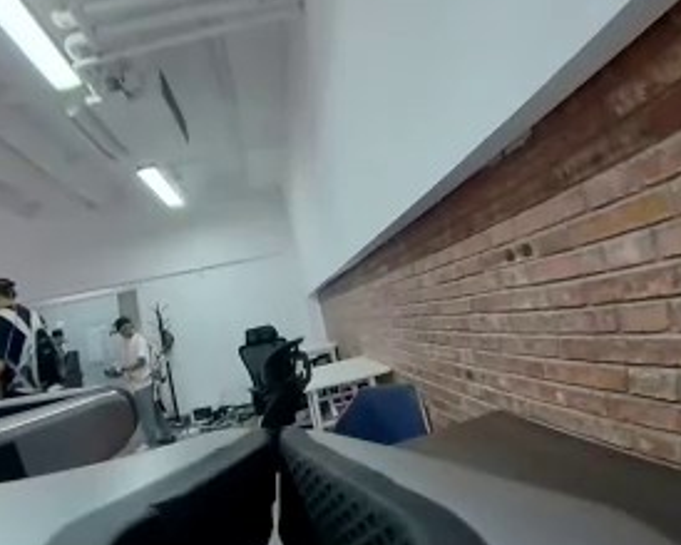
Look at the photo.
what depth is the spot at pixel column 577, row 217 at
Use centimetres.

74.6

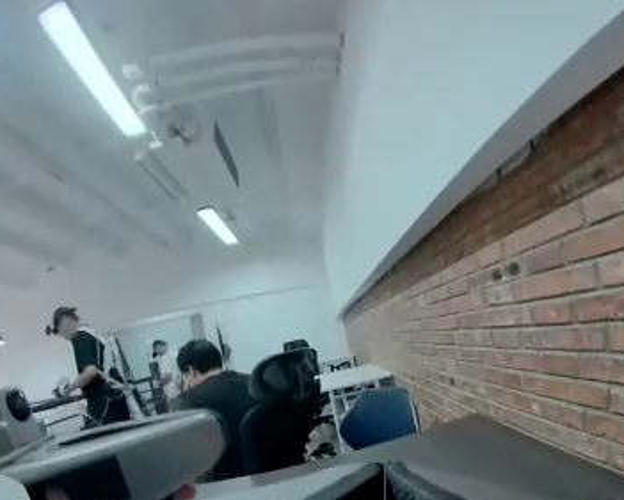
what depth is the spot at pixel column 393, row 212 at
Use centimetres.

108.1

